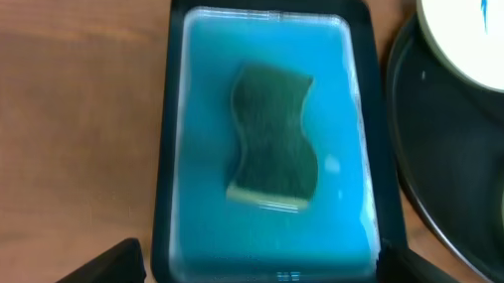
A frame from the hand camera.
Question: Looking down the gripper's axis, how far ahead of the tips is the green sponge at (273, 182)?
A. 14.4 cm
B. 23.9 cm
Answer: A

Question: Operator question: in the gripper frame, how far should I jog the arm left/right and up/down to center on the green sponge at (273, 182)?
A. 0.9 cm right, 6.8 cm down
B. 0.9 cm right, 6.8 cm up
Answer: A

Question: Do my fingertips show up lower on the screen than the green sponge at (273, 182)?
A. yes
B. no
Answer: A

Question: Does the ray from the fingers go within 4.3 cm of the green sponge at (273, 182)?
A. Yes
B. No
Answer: B

